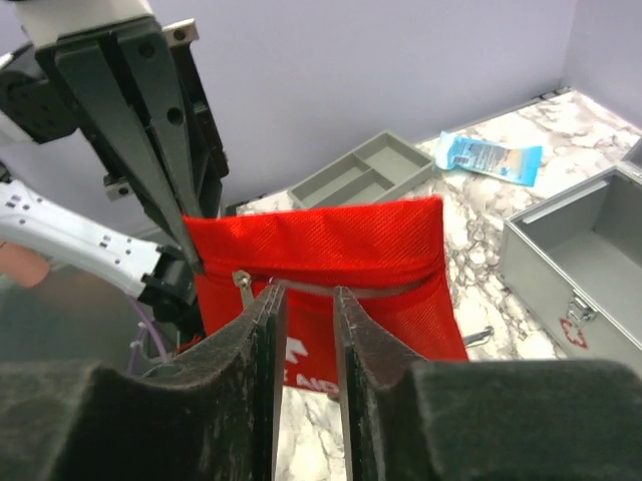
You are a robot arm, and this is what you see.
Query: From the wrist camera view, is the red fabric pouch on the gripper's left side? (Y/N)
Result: N
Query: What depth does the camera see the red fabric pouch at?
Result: 14.6 cm
